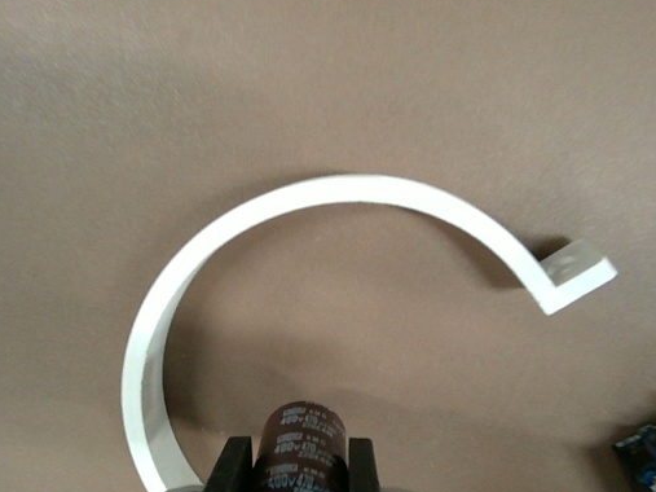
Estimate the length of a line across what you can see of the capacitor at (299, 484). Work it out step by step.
Real size ≈ 2.6 cm
Edges: (251, 484), (347, 484)
Size in the image = 347 - 251 = 96 px
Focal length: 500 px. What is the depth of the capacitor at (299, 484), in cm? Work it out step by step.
Distance = focal length * real size / size in the image = 500 * 2.6 / 96 = 13.5 cm
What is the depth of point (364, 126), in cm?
16.7
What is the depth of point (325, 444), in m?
0.15
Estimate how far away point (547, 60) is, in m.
0.16
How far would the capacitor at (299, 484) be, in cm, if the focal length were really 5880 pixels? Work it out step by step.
Distance = focal length * real size / size in the image = 5880 * 2.6 / 96 = 159.2 cm
